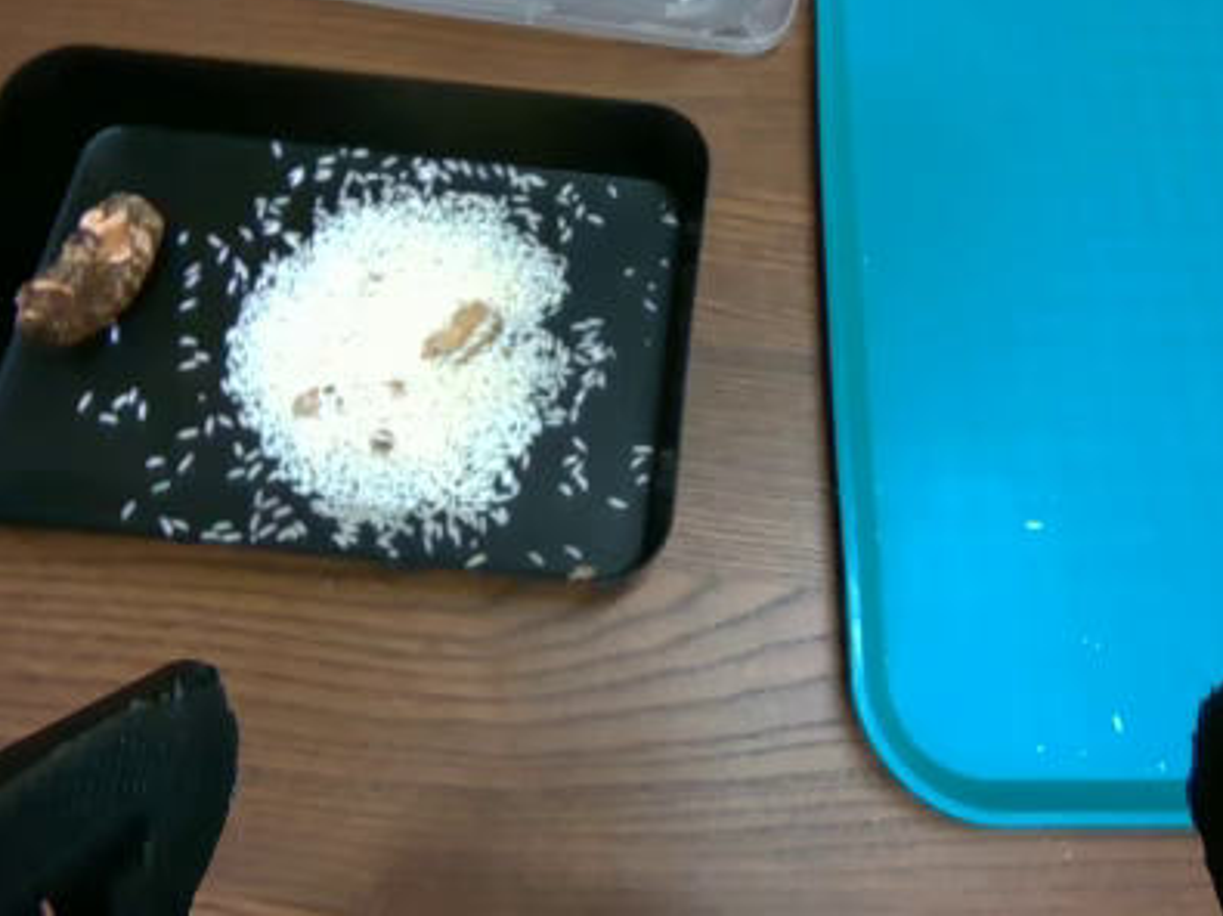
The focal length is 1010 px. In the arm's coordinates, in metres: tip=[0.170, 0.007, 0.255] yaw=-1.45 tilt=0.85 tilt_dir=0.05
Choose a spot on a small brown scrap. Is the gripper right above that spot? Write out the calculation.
Small brown scrap: at (78, 295)
Where the gripper would land: (653, 761)
Offset right in the image ≈ -0.210 m
Offset up in the image ≈ 0.152 m
Image right, in the arm's axes = (cos(yaw), sin(yaw)) = (cos(-1.45), sin(-1.45)) = (0.121, -0.993)
Image up, in the arm's axes = (-sin(yaw), cos(yaw)) = (0.993, 0.121)
Move = offset right × image right + offset up × image up = -0.210 × (0.121, -0.993) + 0.152 × (0.993, 0.121) = (0.126, 0.227) m
Goal = tip + move = (0.170, 0.007) + (0.126, 0.227) = (0.296, 0.234) m
Distance to move = √(0.126² + 0.227²) = 0.260 m
Lined up (within 0.02 m)? 0.260 ≥ 0.02, so no
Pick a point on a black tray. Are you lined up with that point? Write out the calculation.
Black tray: at (100, 109)
Where the gripper would land: (653, 761)
Offset right in the image ≈ -0.229 m
Offset up in the image ≈ 0.240 m
Image right, in the arm's axes = (cos(yaw), sin(yaw)) = (cos(-1.45), sin(-1.45)) = (0.121, -0.993)
Image up, in the arm's axes = (-sin(yaw), cos(yaw)) = (0.993, 0.121)
Move = offset right × image right + offset up × image up = -0.229 × (0.121, -0.993) + 0.240 × (0.993, 0.121) = (0.211, 0.256) m
Goal = tip + move = (0.170, 0.007) + (0.211, 0.256) = (0.381, 0.263) m
Distance to move = √(0.211² + 0.256²) = 0.332 m
Lined up (within 0.02 m)? 0.332 ≥ 0.02, so no
